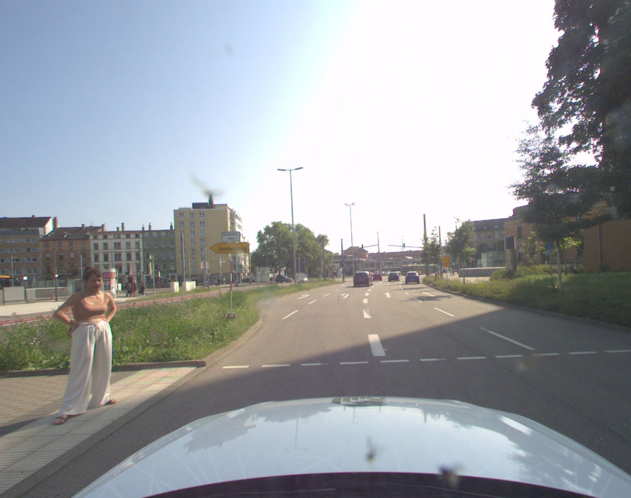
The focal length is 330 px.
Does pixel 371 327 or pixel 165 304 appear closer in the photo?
pixel 371 327

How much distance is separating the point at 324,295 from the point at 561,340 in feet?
60.2

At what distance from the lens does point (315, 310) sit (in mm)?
14373

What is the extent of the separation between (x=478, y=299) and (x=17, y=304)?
116ft

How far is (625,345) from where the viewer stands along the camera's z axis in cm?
573

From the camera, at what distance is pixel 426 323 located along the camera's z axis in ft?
30.8

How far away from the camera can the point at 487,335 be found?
726 cm

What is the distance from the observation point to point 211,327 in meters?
8.02

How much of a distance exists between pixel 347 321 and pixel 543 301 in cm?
688

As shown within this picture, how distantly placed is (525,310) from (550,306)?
48.4 inches

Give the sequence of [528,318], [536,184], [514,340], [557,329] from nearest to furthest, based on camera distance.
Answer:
[514,340] → [557,329] → [528,318] → [536,184]

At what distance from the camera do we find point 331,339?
7679mm

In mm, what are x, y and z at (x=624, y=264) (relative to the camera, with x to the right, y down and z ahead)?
(25623, 1235, 24638)

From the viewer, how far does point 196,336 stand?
7527 millimetres

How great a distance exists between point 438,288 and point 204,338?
24053 millimetres

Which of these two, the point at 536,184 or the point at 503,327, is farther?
the point at 536,184

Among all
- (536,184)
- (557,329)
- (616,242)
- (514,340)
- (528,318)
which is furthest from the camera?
(616,242)

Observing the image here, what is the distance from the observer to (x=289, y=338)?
8020 mm

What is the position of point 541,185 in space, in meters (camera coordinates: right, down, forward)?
(7.64, -2.13, 10.52)

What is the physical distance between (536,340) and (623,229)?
28.0m

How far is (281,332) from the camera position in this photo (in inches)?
354

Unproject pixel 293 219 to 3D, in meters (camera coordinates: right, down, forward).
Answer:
(-2.03, -2.86, 34.13)

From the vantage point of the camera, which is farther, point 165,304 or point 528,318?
point 165,304
